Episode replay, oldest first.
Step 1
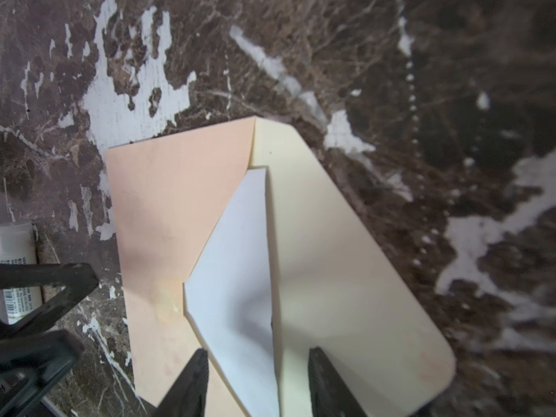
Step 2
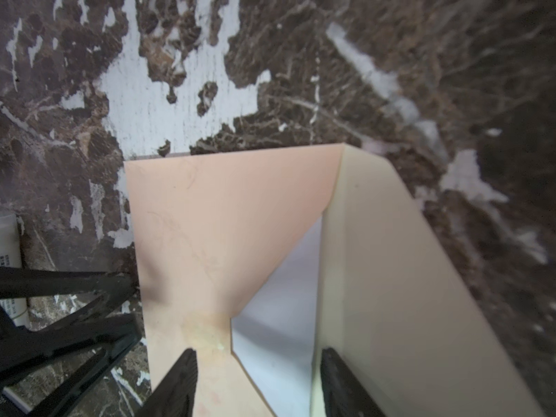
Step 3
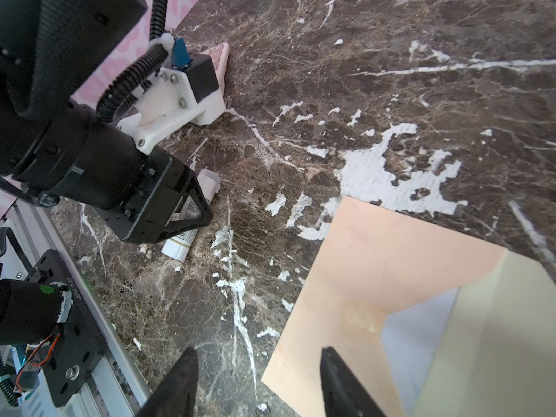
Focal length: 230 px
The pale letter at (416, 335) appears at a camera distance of 17 cm.
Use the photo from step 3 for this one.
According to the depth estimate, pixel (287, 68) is 31 cm from the camera.
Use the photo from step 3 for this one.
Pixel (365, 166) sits 23 cm from the camera.
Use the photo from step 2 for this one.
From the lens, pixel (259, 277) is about 10 cm away.
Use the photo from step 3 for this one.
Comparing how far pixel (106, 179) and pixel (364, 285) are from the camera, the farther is pixel (364, 285).
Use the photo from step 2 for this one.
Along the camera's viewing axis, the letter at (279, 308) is 10 cm out.
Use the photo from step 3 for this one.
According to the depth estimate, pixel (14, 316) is 21 cm from the camera.
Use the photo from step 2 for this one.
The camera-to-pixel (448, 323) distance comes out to 8 cm.
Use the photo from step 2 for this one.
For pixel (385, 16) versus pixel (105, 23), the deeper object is pixel (105, 23).
